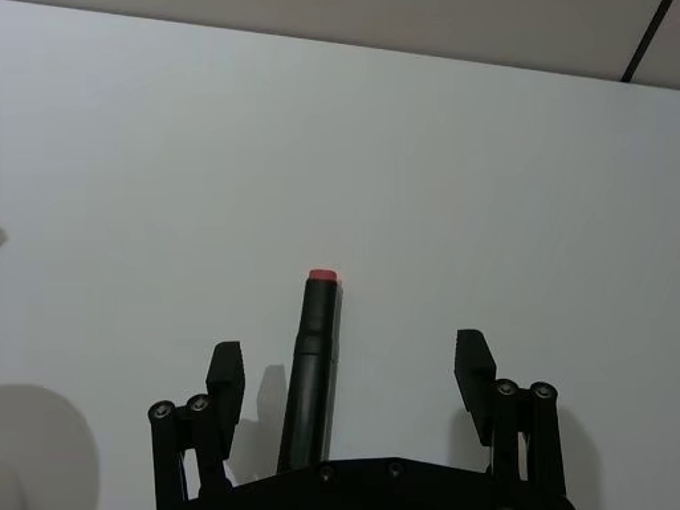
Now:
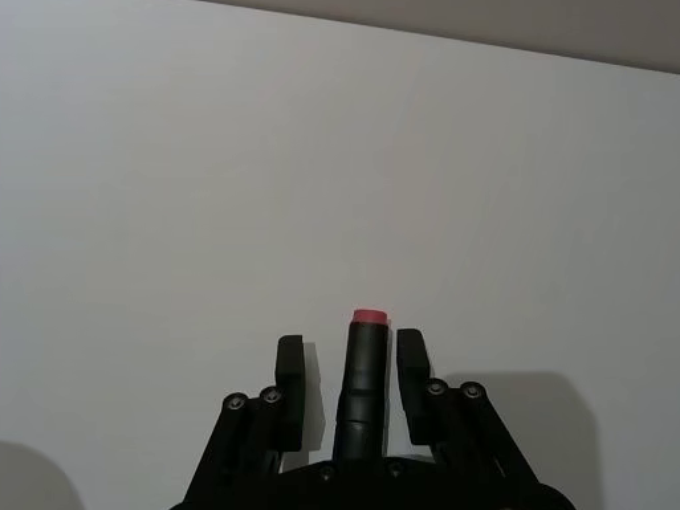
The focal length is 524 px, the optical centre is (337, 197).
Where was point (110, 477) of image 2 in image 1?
[113, 408]
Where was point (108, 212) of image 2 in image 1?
[108, 200]
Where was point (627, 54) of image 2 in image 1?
[546, 60]
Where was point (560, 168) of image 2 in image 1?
[488, 154]
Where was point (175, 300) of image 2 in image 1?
[166, 269]
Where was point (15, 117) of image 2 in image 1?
[26, 123]
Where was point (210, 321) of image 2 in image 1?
[195, 286]
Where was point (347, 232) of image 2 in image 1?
[311, 211]
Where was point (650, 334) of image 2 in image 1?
[556, 284]
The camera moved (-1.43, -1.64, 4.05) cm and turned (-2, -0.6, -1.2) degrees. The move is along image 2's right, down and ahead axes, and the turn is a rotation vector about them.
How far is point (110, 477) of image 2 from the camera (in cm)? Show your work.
Match in image 1: (113, 408)
Lens distortion: small
Without the rotation = (113, 408) rotated by (2, 0.6, 1.2) degrees = (118, 382)
Disparity in y = 382 - 477 = -95 px
Pixels from centre = 382 - 197 = 185 px
Depth = (focal length · move down - pixels from centre · move ahead) / disparity = (524 · (-1.64) - 185 · 4.05) / (-95) = (-859.36 - 749.25) / (-95) = -1608.61 / (-95) = 16.9 cm
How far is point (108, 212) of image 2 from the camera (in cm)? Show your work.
Match in image 1: (108, 200)
Lens distortion: small
Without the rotation = (108, 200) rotated by (2, 0.6, 1.2) degrees = (115, 177)
Disparity in y = 177 - 212 = -35 px
Pixels from centre = 177 - 197 = -20 px
Depth = (focal length · move down - pixels from centre · move ahead) / disparity = (524 · (-1.64) - (-20) · 4.05) / (-35) = (-859.36 - (-81)) / (-35) = -778.36 / (-35) = 22.2 cm
